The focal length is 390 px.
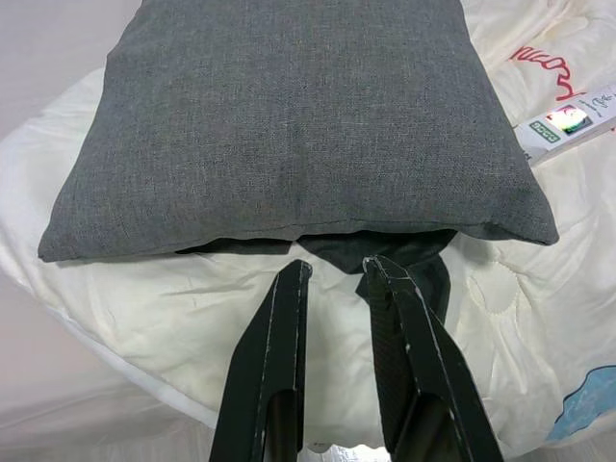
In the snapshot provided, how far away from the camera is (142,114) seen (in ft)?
0.719

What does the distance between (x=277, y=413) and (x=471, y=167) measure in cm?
16.7

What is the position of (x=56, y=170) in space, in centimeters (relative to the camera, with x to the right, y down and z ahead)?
(-19.6, -4.5, 29.9)

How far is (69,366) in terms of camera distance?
0.330 m

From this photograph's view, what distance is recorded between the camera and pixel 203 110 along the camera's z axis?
0.211 metres

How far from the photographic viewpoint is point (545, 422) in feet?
0.952

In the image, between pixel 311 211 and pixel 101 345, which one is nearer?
pixel 311 211

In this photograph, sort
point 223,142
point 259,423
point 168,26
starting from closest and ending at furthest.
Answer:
point 259,423, point 223,142, point 168,26

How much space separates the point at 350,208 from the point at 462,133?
68 mm

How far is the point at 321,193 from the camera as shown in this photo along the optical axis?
212 mm

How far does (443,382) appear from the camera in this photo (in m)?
0.069

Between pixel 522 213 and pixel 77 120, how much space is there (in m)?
0.346

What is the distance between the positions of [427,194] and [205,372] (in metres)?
0.169

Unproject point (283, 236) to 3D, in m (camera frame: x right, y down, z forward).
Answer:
(-0.018, 0.004, 0.246)

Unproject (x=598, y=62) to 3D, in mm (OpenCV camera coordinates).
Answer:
(279, -163, 380)

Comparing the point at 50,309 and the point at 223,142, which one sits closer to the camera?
the point at 223,142

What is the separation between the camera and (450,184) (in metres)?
0.199

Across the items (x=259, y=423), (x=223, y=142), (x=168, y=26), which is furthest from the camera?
(x=168, y=26)

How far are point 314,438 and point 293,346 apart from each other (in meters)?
0.210

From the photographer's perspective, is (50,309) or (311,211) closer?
(311,211)

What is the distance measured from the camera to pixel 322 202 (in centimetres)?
21.5

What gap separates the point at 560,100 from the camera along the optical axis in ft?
1.153

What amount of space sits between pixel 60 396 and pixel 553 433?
394 mm
